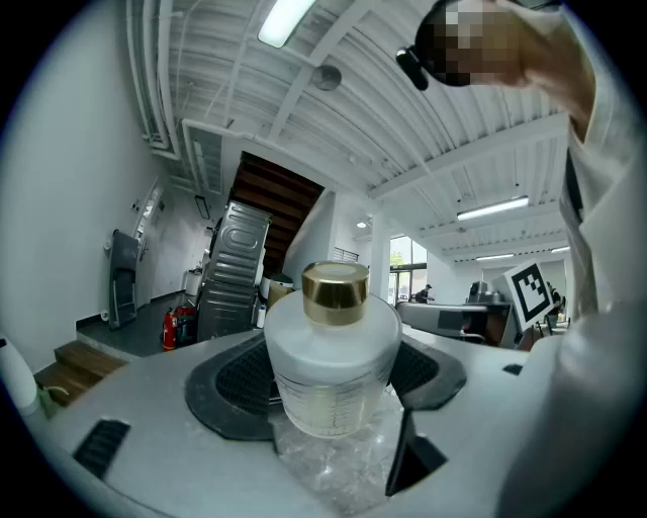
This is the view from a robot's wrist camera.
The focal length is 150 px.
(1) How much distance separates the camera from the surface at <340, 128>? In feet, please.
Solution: 4.4 ft
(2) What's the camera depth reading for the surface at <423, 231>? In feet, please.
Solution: 10.7 ft
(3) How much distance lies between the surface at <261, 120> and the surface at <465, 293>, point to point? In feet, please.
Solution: 24.3 ft
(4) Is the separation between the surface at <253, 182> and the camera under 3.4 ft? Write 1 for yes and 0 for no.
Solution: 0
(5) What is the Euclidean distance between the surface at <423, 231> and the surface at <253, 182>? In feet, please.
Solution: 11.9 ft
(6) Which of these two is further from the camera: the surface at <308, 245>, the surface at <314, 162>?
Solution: the surface at <308, 245>
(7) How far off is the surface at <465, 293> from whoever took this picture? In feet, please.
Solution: 14.8 ft
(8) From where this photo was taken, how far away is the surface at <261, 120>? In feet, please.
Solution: 4.2 ft
